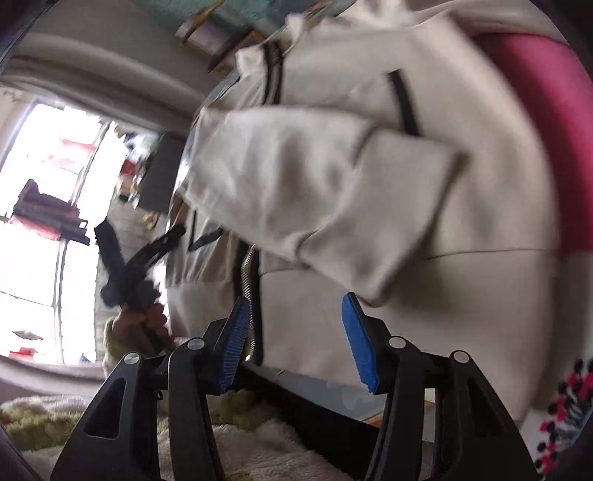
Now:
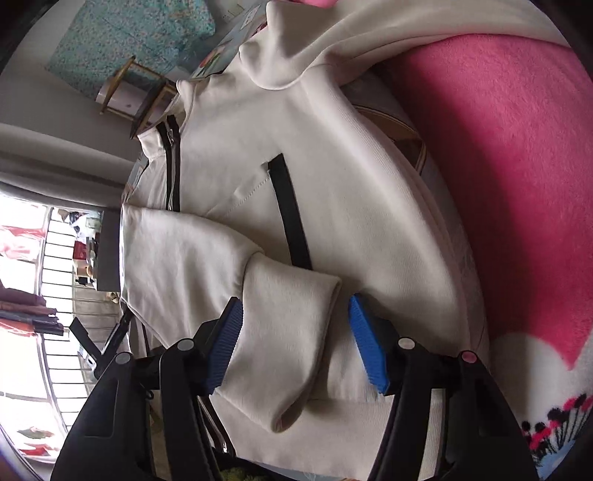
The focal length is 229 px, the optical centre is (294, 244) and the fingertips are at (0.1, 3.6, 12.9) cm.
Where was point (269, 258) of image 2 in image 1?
[394, 129]
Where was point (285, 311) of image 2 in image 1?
[406, 170]
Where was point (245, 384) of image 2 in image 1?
[345, 246]
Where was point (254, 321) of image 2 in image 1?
[365, 183]
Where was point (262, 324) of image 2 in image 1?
[376, 184]
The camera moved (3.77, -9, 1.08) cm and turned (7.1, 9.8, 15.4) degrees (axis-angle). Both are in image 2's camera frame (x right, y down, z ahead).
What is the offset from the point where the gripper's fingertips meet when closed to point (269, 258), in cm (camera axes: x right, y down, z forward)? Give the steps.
Same point in image 1: (394, 129)
Lens distortion: too large to triangulate
Depth ≈ 16.9 cm
Right of the camera = (x - centre x) · depth / focal length = (269 - 294) · 16.9 / 229 = -1.8 cm
Down from the camera = (y - centre y) · depth / focal length = (258 - 244) · 16.9 / 229 = 1.0 cm
From the fingertips = (right, down, depth) - fingertips = (-1.8, 1.0, 16.9) - (0.1, 3.6, 12.9) = (-1.9, -2.6, 4.0) cm
Between the fingers? no
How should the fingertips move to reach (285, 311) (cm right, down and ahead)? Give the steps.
Same point in image 1: (406, 170)
Lens distortion: too large to triangulate
Depth ≈ 14.4 cm
Right of the camera = (x - centre x) · depth / focal length = (285 - 294) · 14.4 / 229 = -0.6 cm
Down from the camera = (y - centre y) · depth / focal length = (311 - 244) · 14.4 / 229 = 4.2 cm
From the fingertips = (right, down, depth) - fingertips = (-0.6, 4.2, 14.4) - (0.1, 3.6, 12.9) = (-0.7, 0.6, 1.5) cm
Between the fingers? maybe
